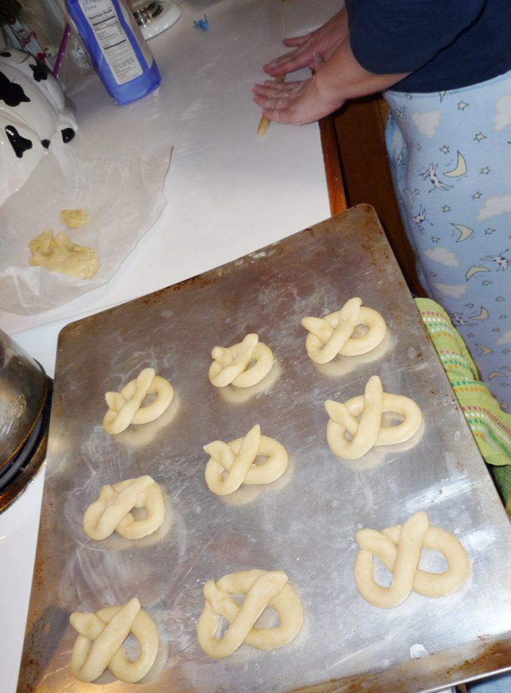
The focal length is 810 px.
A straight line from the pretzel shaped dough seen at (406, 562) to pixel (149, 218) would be 49.9 cm long.
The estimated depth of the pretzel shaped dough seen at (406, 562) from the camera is 63.8 cm.
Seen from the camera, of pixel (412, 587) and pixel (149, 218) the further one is pixel (149, 218).
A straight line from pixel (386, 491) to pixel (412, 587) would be 8.0 cm long.
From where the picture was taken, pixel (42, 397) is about 80.0 cm away.
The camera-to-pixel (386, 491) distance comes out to 67.7 cm.
